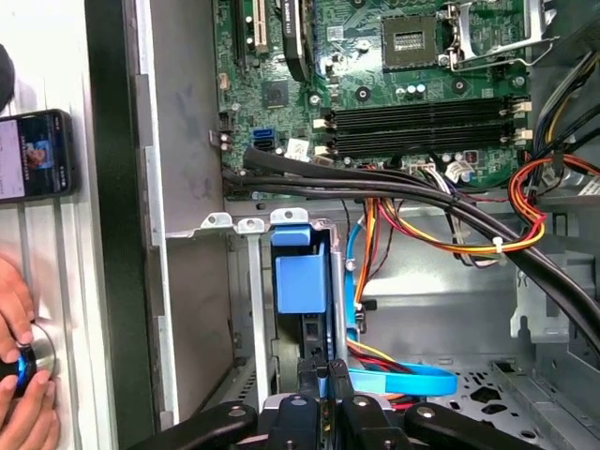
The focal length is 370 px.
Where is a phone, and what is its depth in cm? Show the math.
Pixel: (36, 140)
Endpoints: (33, 112), (37, 198)
Span in the image = √((37 − 33)² + (198 − 112)²) = 86 px
Actual span ≈ 8.0 cm
Depth = focal length × actual span / span in the image = 370 × 8.0 / 86 = 34.4 cm
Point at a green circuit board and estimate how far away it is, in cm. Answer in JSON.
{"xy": [349, 30], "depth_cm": 29.8}
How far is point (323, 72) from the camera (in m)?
0.301
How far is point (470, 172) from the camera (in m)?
0.286
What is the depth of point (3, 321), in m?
0.327
